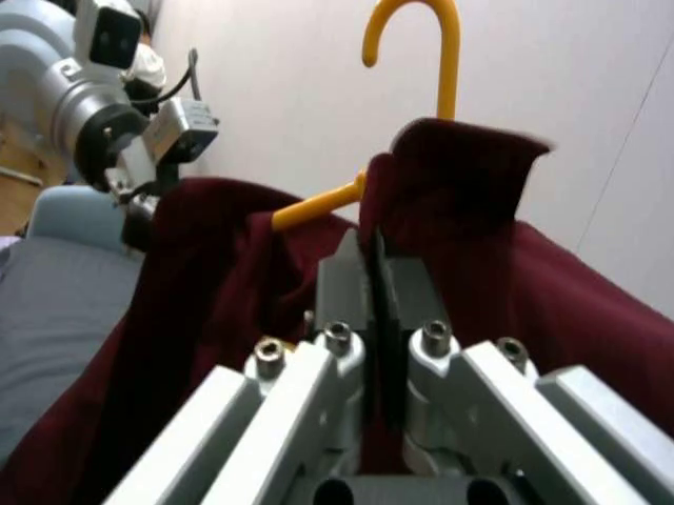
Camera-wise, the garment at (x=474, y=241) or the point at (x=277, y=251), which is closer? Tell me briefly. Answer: Closer: the garment at (x=474, y=241)
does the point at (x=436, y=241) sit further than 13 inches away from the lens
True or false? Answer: False.
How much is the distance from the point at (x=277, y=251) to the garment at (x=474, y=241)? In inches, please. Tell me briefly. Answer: ~3.8 inches
